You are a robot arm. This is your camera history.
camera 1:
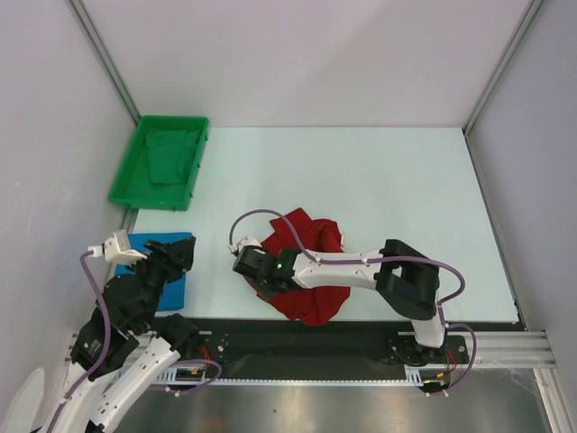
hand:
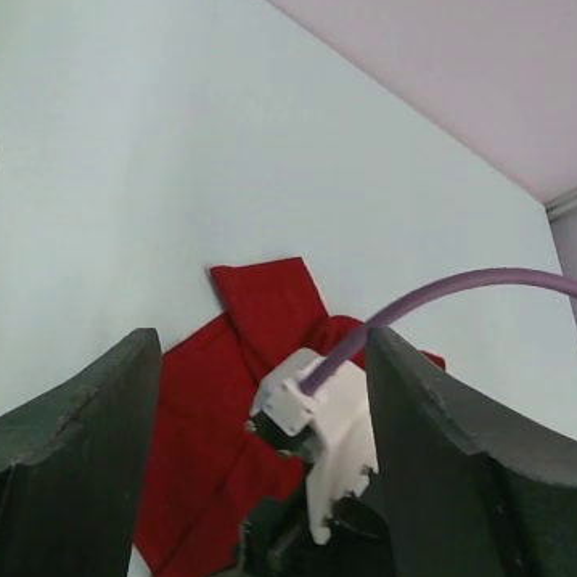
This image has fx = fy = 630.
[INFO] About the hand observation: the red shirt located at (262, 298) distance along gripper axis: 23.6 cm
